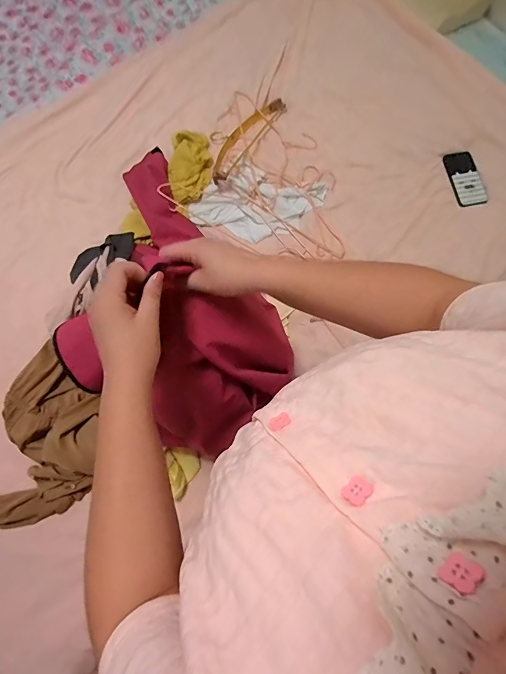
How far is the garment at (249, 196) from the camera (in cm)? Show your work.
Edge pixels: (188, 214), (328, 187)
Actual size parallel to the image plane ≈ 36.3 cm
Apparent size = √((328 − 188)² + (214 − 187)²) = 143 px
Focal length ≈ 380 px
Depth = focal length × actual size / apparent size = 380 × 36.3 / 143 = 96.5 cm
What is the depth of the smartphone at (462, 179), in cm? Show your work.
Edge pixels: (456, 152), (476, 205)
Actual size parallel to the image plane ≈ 15.3 cm
Apparent size = √((476 − 456)² + (205 − 152)²) = 57 px
Depth = focal length × actual size / apparent size = 380 × 15.3 / 57 = 102.0 cm
